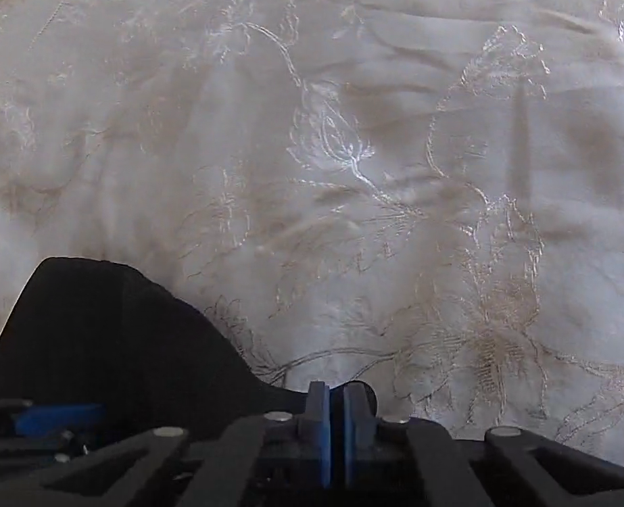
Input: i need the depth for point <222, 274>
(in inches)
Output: 10.2 in
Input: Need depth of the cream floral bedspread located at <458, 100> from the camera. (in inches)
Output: 8.7 in
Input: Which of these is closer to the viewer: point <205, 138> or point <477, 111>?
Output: Point <477, 111>
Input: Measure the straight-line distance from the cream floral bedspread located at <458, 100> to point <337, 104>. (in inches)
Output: 2.6 in
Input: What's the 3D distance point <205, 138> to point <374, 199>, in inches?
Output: 5.2 in
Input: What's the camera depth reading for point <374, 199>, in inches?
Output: 8.9 in
